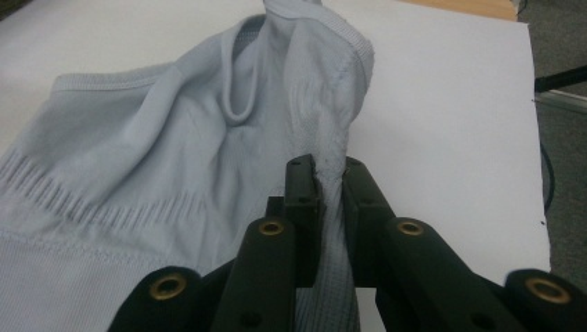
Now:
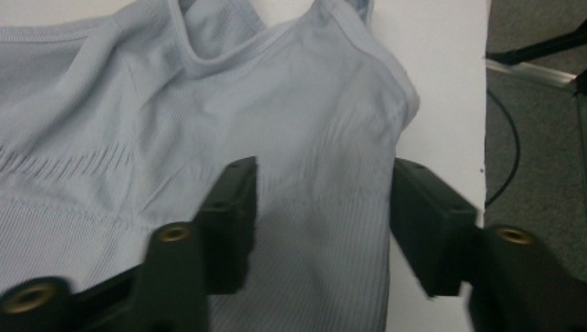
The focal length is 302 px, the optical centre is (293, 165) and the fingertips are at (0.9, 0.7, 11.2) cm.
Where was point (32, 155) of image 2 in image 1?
[105, 205]
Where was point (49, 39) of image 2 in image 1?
[117, 86]
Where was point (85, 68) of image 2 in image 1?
[153, 115]
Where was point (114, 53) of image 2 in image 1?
[177, 99]
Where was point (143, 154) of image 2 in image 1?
[213, 202]
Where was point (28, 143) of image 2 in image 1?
[103, 193]
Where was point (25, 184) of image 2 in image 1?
[105, 235]
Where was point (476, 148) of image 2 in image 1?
[534, 198]
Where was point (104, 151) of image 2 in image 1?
[174, 199]
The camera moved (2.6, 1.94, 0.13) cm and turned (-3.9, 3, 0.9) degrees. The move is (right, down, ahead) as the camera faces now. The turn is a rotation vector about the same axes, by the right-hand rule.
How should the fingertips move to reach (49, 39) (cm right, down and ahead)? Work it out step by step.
Match in image 1: (117, 86)
Lens distortion: small
Without the rotation = (117, 86) rotated by (3.9, -3, -0.9) degrees = (90, 64)
Disparity in x = 90 − 49 = 41 px
Pixels from centre = 90 − 293 = -203 px
Depth = (focal length × move right − pixels from centre × move ahead) / disparity = (302 × 2.6 − (-203) × 0.13) / 41 = (785.2 − (-26.39)) / 41 = 811.59 / 41 = 19.8 cm
Right of the camera ≈ -16.2 cm
Down from the camera ≈ -8.4 cm
Offset = (right, down, depth) − fingertips = (-16.2, -8.4, 19.8) − (0.9, 0.7, 11.2) = (-17.1, -9.1, 8.6) cm
Between the fingers? no
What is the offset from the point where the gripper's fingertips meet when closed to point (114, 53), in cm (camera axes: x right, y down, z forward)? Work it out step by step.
Match in image 1: (177, 99)
Lens distortion: small
Without the rotation = (177, 99) rotated by (3.9, -3, -0.9) degrees = (155, 77)
Disparity in x = 155 − 114 = 41 px
Pixels from centre = 155 − 293 = -138 px
Depth = (focal length × move right − pixels from centre × move ahead) / disparity = (302 × 2.6 − (-138) × 0.13) / 41 = (785.2 − (-17.94)) / 41 = 803.14 / 41 = 19.6 cm
Right of the camera ≈ -11.7 cm
Down from the camera ≈ -7.4 cm
Offset = (right, down, depth) − fingertips = (-11.7, -7.4, 19.6) − (0.9, 0.7, 11.2) = (-12.6, -8.1, 8.4) cm
Between the fingers? no
